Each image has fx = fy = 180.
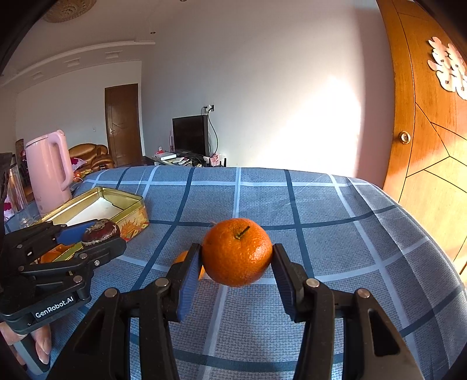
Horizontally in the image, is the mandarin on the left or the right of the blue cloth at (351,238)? left
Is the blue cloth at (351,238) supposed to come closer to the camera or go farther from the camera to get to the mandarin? closer
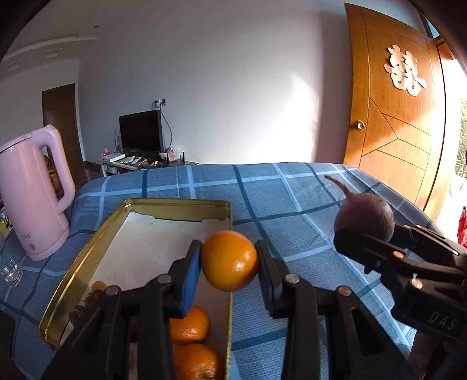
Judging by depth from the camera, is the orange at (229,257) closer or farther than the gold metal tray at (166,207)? closer
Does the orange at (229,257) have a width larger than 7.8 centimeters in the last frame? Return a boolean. false
